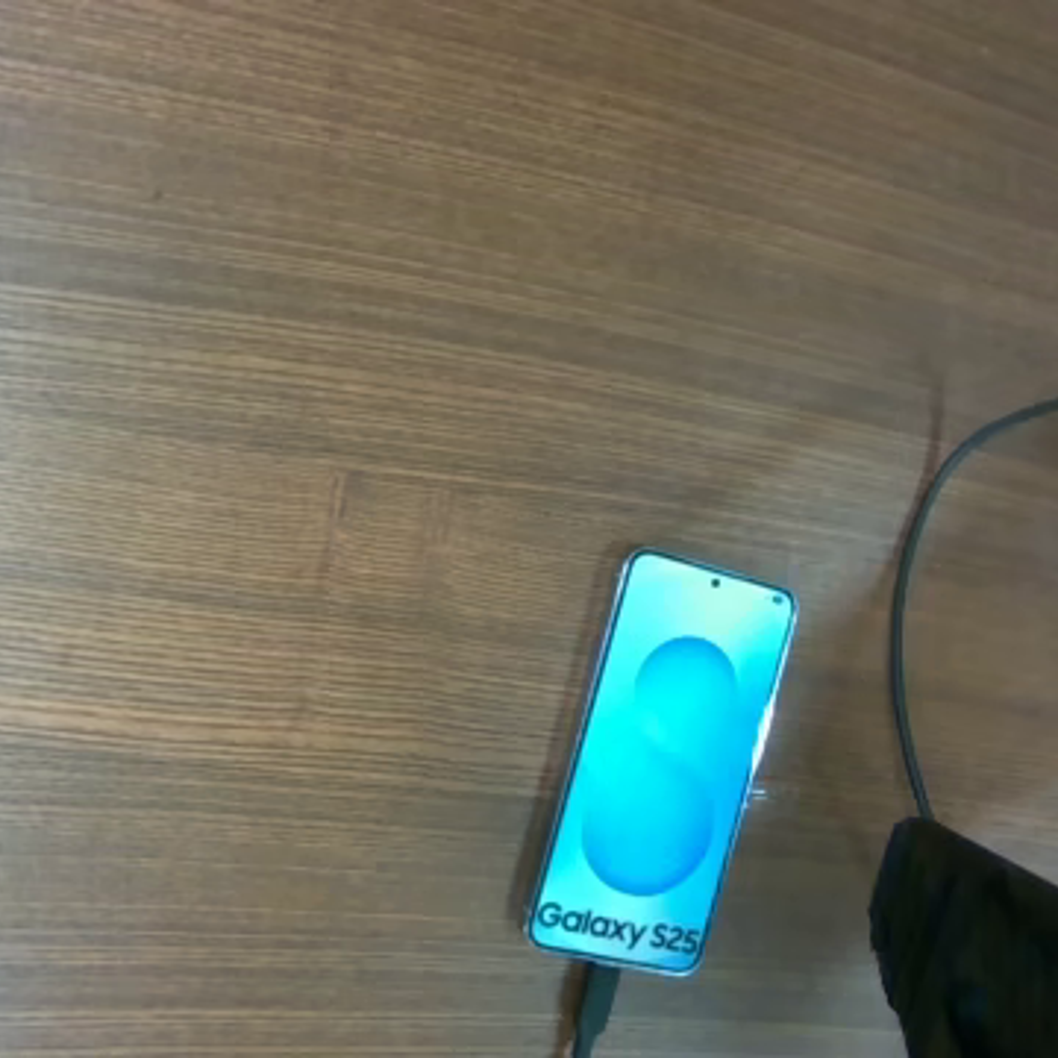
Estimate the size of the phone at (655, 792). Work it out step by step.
True size: about 14.5 cm
Endpoints: (608, 961), (717, 570)
Size in pixels = sqrt((717 - 608)^2 + (961 - 570)^2) = 406 px
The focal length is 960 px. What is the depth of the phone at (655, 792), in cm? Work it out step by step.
Distance from the camera = focal length * true size / size in pixels = 960 * 14.5 / 406 = 34.3 cm
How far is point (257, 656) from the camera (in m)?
0.314
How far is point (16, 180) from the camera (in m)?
0.291
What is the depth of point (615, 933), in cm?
33.8
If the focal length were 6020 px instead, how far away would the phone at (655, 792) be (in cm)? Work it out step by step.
Distance from the camera = focal length * true size / size in pixels = 6020 * 14.5 / 406 = 215.0 cm
